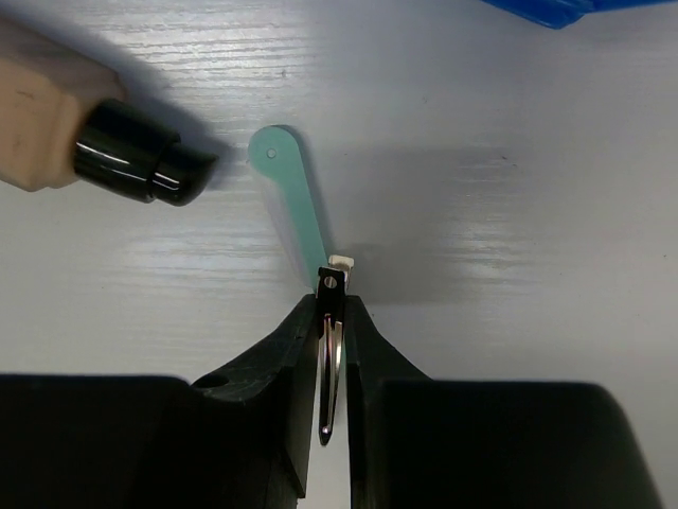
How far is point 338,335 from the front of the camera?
147mm

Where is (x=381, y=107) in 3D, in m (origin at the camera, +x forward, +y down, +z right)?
(0.125, -0.043, 0.010)

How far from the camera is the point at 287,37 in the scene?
116 mm

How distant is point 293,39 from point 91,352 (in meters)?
0.14

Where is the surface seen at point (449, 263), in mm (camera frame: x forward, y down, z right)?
(147, 4, 36)

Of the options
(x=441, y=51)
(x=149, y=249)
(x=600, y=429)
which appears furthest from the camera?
(x=149, y=249)

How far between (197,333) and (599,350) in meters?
0.16

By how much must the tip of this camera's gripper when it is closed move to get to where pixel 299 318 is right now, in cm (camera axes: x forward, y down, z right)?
(-3.2, 0.0, -0.8)

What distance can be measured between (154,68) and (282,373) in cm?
9.7

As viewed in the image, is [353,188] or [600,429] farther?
[353,188]

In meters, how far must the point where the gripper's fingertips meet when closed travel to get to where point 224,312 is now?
0.04

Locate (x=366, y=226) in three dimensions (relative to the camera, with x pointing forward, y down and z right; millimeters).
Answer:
(141, -8, 6)

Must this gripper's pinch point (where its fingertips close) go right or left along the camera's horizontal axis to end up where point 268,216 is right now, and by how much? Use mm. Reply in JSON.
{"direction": "left", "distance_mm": 21}

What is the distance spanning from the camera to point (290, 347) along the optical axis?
9.6 centimetres

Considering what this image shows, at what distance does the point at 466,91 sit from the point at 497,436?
0.371 feet

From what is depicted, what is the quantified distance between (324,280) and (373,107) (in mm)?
56

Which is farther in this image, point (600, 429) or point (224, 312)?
point (224, 312)

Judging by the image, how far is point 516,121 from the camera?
0.13 metres

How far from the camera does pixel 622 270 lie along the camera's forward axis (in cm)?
14.9

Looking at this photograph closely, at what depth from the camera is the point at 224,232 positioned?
5.57 inches

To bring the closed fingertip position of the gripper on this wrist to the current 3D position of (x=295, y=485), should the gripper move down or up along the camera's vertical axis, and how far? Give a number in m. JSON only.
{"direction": "down", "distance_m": 0.033}

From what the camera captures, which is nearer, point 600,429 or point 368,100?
point 600,429

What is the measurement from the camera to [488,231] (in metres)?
0.14

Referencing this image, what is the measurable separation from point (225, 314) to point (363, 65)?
0.326 ft

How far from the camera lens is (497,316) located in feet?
0.51

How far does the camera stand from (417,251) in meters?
0.14

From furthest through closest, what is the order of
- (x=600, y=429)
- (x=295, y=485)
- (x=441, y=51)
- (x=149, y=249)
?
(x=149, y=249)
(x=441, y=51)
(x=295, y=485)
(x=600, y=429)
